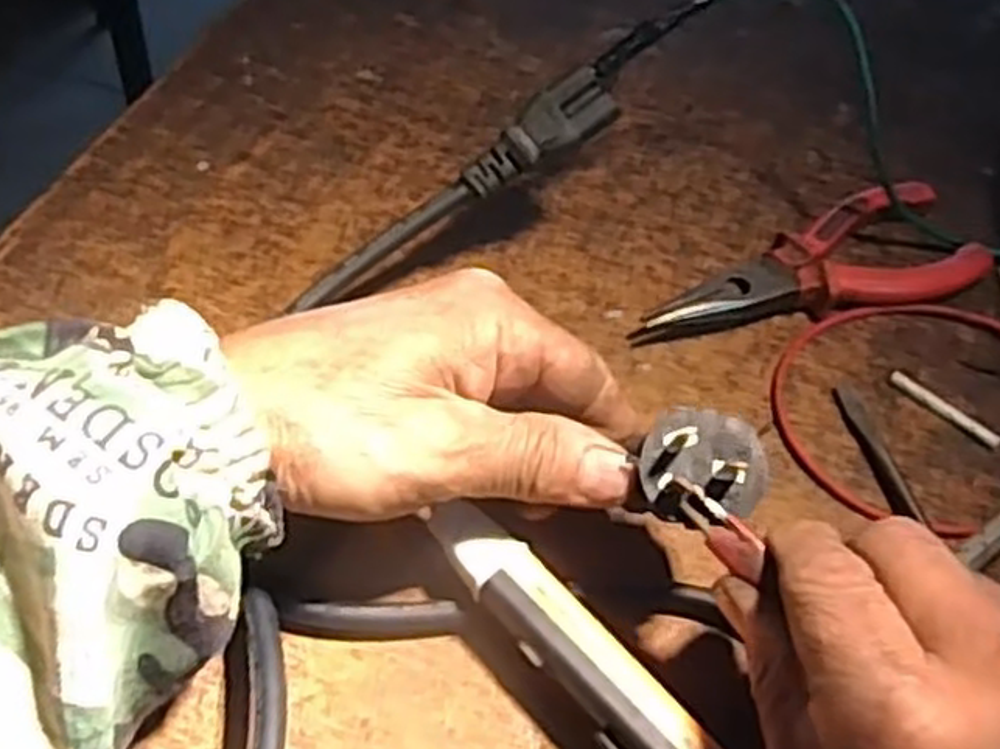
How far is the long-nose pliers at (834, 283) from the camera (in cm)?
41.0
